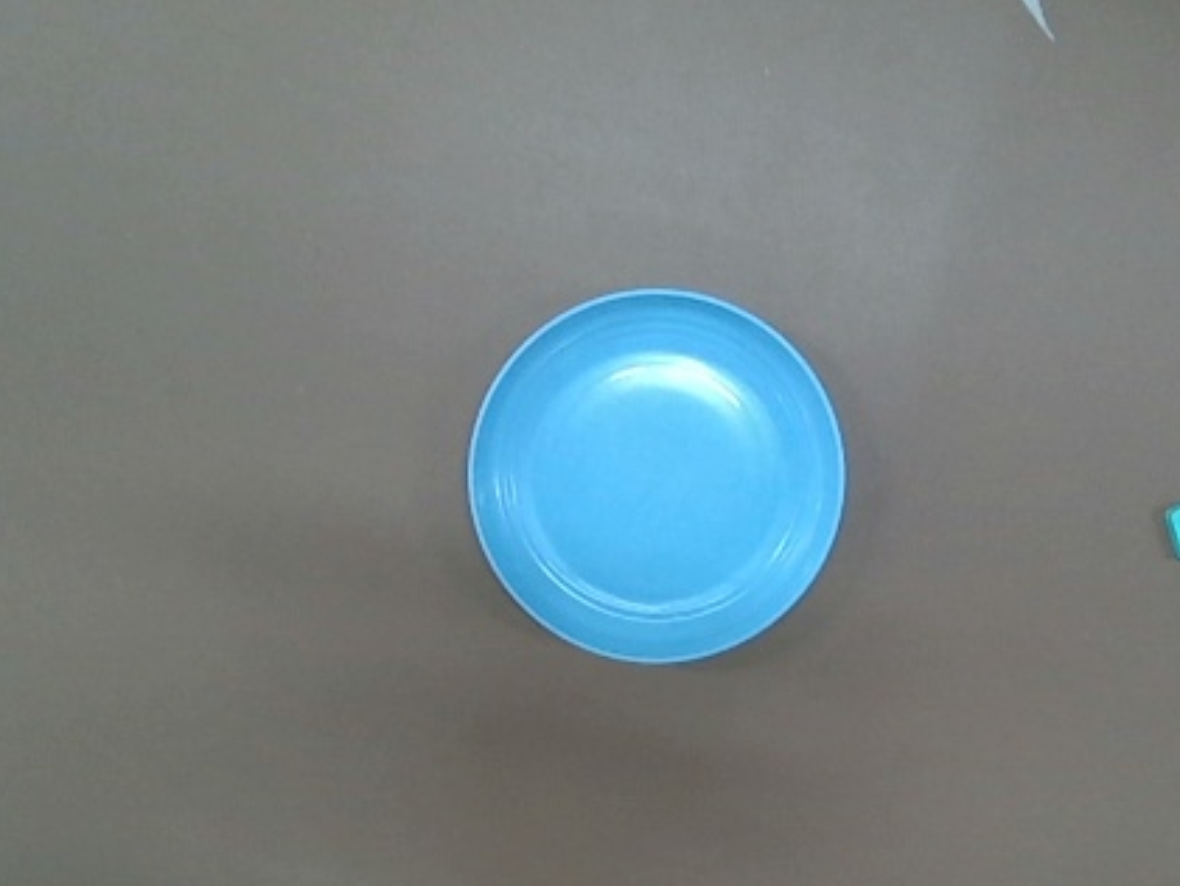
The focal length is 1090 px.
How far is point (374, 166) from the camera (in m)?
0.562
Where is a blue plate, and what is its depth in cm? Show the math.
Position in the image: (654, 438)
Edge pixels: (524, 344), (788, 607)
Size in pixels = √((788 - 524)² + (607 - 344)²) = 373 px
Actual size ≈ 19.7 cm
Depth = focal length · actual size / size in pixels = 1090 · 19.7 / 373 = 57.6 cm
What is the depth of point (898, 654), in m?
0.616
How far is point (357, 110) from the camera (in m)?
0.557
